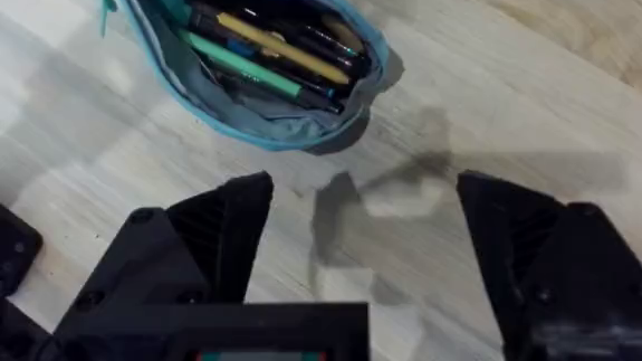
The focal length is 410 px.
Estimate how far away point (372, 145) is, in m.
0.335
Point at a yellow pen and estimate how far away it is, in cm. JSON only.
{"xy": [279, 49], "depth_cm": 31.2}
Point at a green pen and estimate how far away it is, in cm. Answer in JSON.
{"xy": [241, 67], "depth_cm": 31.2}
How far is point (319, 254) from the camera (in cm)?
34.1
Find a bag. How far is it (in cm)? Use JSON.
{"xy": [262, 126], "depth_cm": 27.5}
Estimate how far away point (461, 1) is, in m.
0.325
